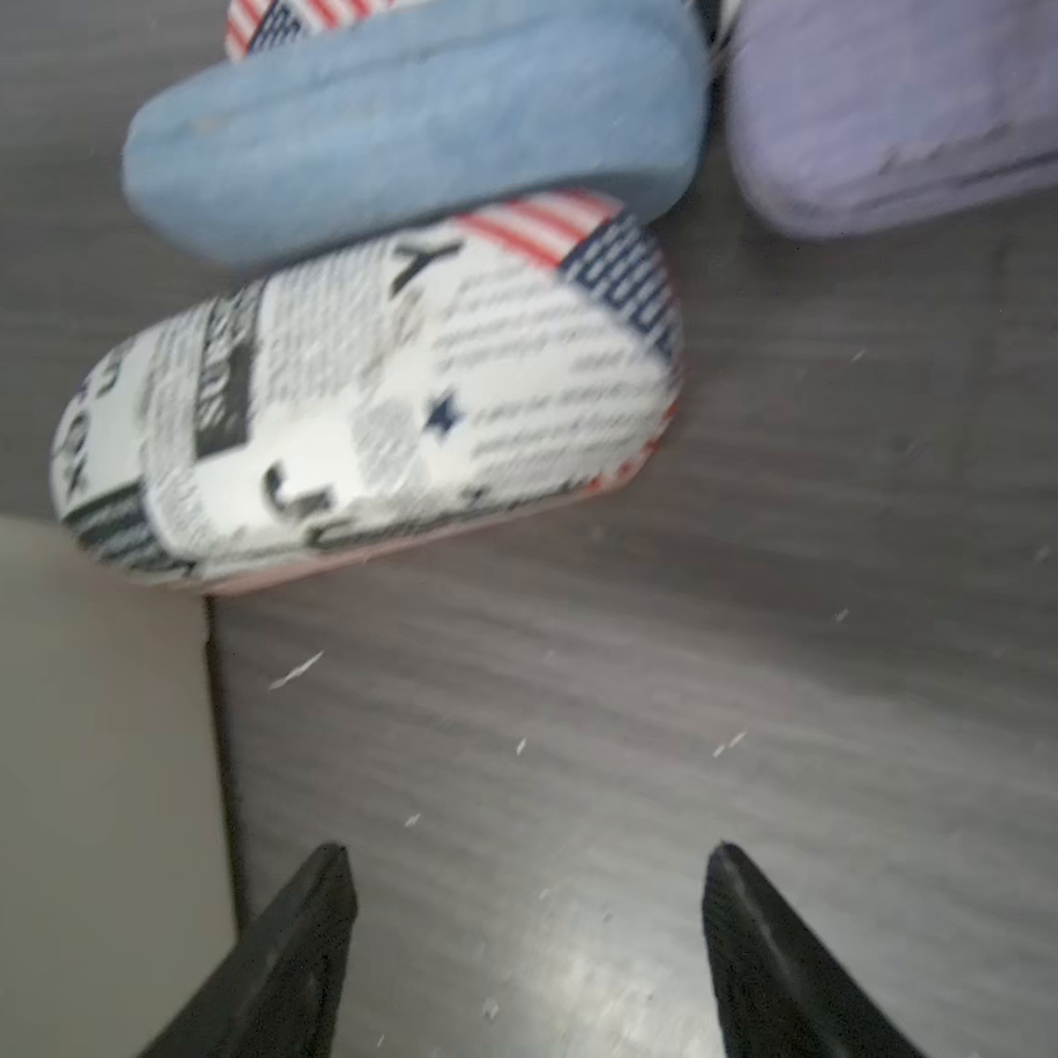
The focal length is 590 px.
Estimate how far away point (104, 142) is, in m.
0.255
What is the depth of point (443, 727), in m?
0.181
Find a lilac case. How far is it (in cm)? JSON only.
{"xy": [1006, 99], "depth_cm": 11.3}
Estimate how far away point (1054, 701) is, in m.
0.133
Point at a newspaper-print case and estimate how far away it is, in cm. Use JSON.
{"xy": [362, 403], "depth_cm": 11.9}
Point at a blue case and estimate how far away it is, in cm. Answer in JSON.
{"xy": [406, 121], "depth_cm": 13.3}
